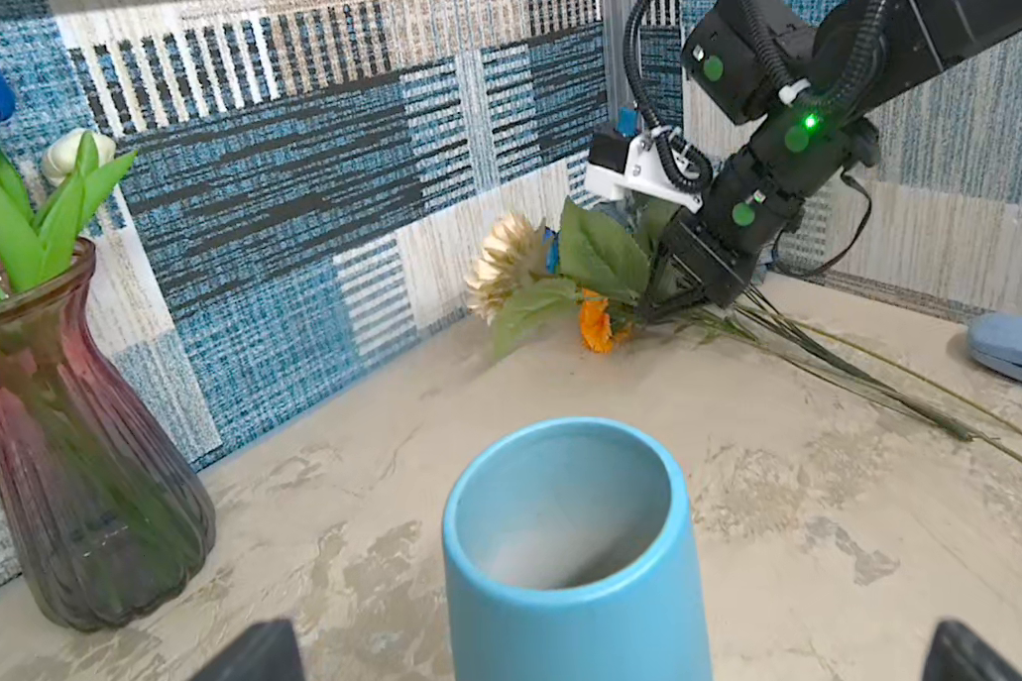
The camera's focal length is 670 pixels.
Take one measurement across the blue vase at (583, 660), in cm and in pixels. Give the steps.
Real size ≈ 7.2 cm
Edges: (454, 675), (708, 647)
Size in the image = √((708 - 454)² + (675 - 647)²) = 256 px
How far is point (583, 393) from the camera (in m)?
0.601
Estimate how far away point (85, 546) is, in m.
0.403
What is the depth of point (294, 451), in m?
0.563
